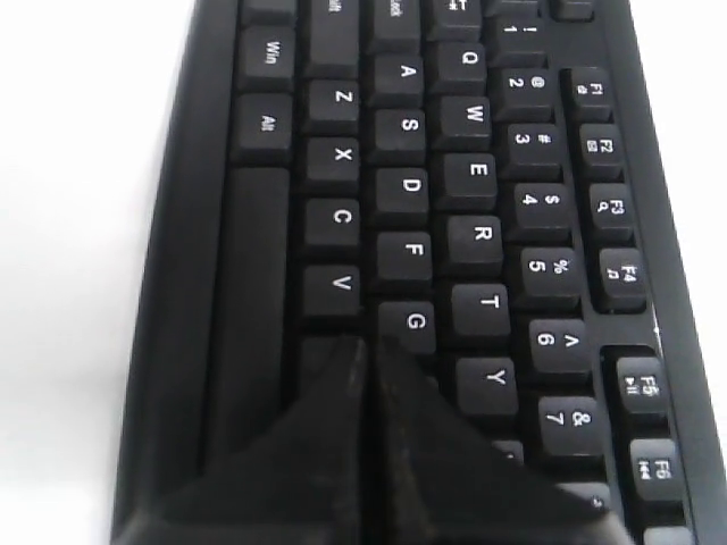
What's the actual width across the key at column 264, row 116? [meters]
0.016 m
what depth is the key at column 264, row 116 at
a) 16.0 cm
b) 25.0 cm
a
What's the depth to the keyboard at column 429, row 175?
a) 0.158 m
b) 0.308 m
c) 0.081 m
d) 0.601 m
a
